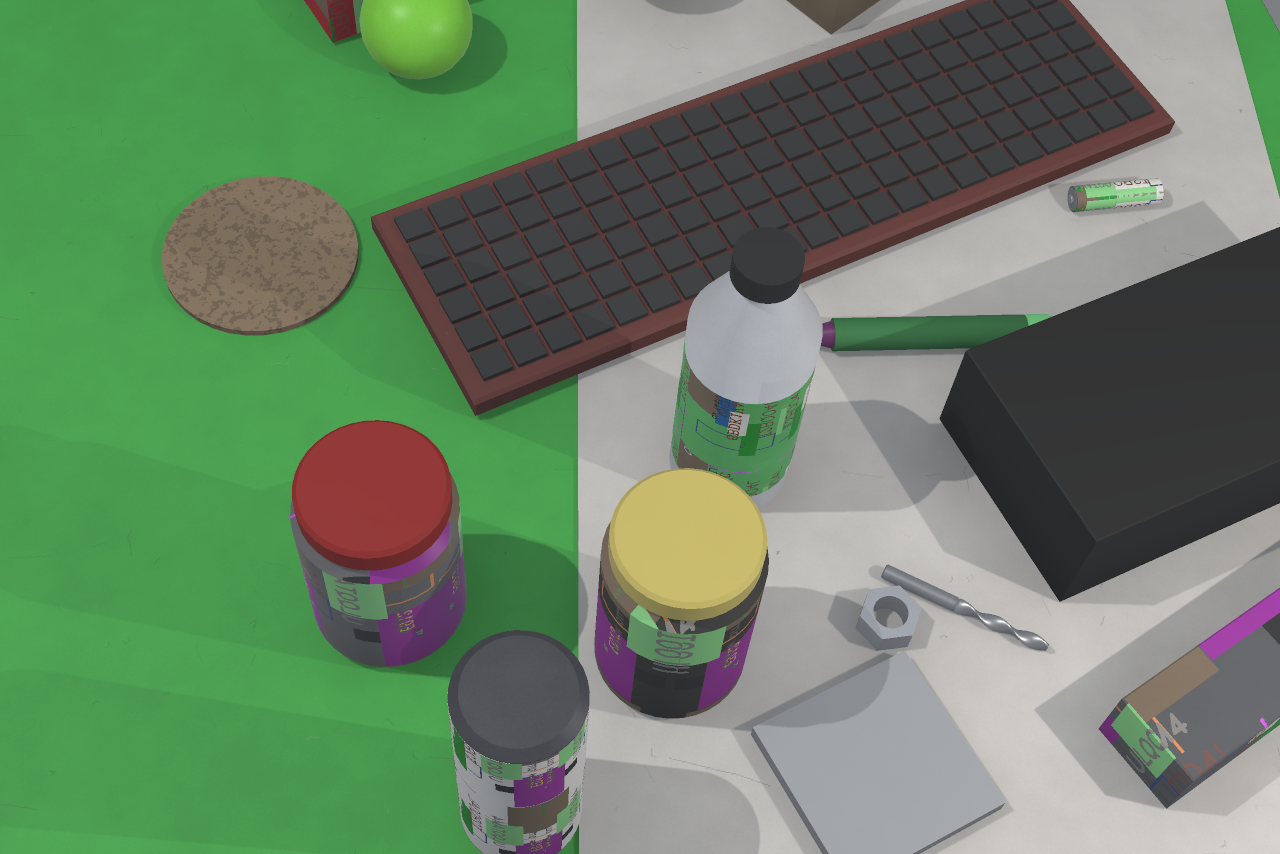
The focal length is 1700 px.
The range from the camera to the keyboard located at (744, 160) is ninety-two centimetres.
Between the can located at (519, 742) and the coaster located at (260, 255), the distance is thirty-seven centimetres.
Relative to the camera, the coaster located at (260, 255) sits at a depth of eighty-nine centimetres.
